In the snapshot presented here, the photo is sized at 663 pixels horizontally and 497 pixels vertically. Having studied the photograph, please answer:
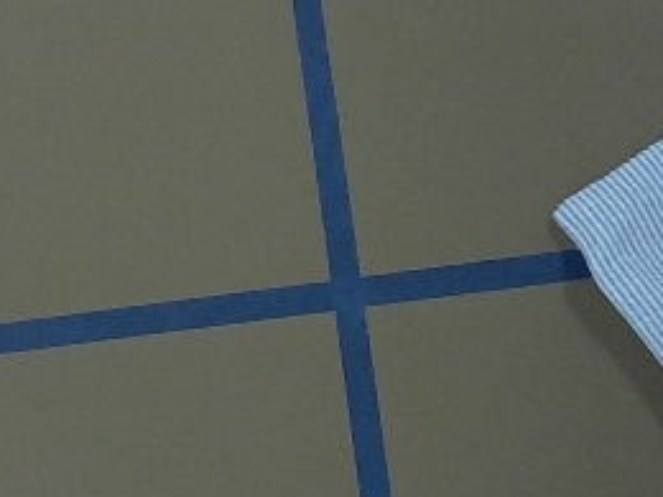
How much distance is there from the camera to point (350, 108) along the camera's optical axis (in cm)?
39.7

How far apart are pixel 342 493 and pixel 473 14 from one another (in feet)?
0.538

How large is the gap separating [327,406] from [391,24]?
0.424 ft

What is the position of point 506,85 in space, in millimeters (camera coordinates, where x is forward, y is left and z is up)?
(397, -59, 55)

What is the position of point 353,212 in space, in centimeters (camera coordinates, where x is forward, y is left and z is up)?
(39.4, -0.7, 1.2)

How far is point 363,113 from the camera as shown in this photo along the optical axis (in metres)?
0.397

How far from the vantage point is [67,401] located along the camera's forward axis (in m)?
0.390

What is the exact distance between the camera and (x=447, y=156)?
15.55 inches

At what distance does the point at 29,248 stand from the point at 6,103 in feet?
0.166

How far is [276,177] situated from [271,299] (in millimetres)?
41

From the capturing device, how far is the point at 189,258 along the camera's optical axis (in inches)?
15.48

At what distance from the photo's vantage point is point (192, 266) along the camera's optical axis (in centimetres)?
39.3

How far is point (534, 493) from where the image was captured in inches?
15.17

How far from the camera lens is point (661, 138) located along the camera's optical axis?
1.291ft

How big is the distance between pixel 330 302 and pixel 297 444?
0.154 ft

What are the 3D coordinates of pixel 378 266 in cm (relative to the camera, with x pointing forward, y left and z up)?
(39.2, -1.5, -0.6)

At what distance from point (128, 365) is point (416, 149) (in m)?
0.119

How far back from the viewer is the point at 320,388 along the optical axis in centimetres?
38.9
